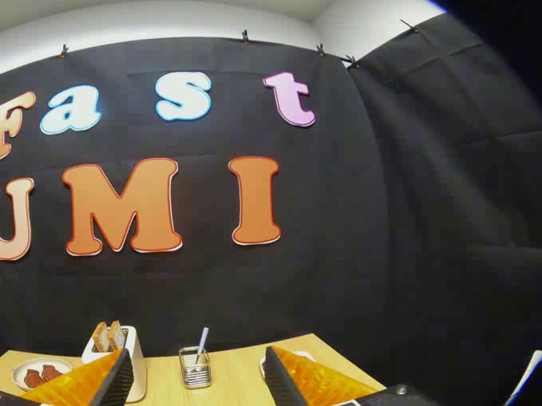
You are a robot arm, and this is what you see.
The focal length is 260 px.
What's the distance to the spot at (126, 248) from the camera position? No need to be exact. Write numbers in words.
Sixty-four centimetres
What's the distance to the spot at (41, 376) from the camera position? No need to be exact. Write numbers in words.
Thirty-two centimetres
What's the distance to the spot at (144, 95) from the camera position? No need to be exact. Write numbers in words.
Seventy-five centimetres
